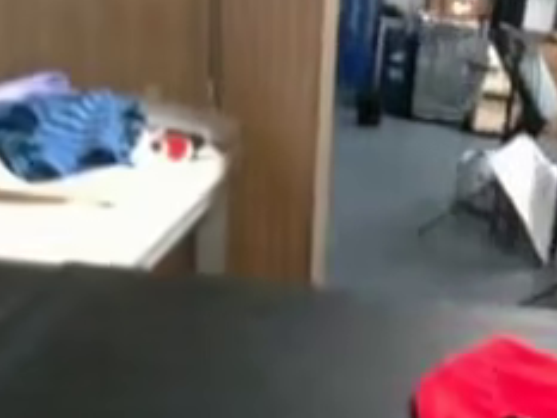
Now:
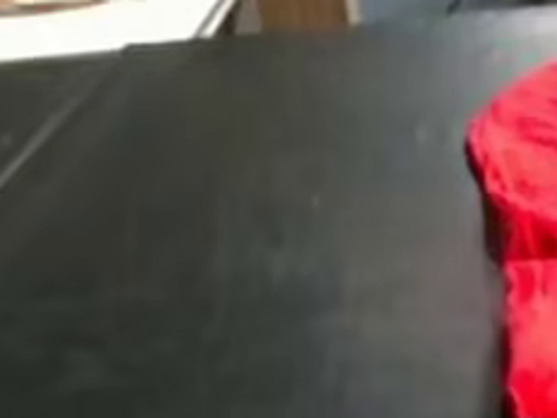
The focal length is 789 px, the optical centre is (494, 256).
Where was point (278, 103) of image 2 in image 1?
[202, 371]
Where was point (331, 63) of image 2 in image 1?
[272, 329]
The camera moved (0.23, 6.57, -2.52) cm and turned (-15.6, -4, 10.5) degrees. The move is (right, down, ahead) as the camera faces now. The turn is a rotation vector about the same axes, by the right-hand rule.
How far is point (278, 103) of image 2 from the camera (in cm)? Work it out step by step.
In image 1: (202, 371)
Lens distortion: small
Without the rotation = (202, 371) rotated by (15.6, 4, -10.5) degrees = (271, 201)
Disparity in y = 201 − 103 = 98 px
Pixels from centre = 201 − 256 = -55 px
Depth = (focal length × move down − pixels from centre × move ahead) ÷ disparity = (789 × 6.57 − (-55) × (-2.52)) ÷ 98 = (5183.73 − 138.6) ÷ 98 = 5045.13 ÷ 98 = 51.5 cm
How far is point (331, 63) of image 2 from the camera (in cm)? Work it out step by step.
In image 1: (272, 329)
Lens distortion: small
Without the rotation = (272, 329) rotated by (15.6, 4, -10.5) degrees = (326, 148)
Disparity in y = 148 − 63 = 85 px
Pixels from centre = 148 − 256 = -108 px
Depth = (focal length × move down − pixels from centre × move ahead) ÷ disparity = (789 × 6.57 − (-108) × (-2.52)) ÷ 85 = (5183.73 − 272.16) ÷ 85 = 4911.57 ÷ 85 = 57.8 cm
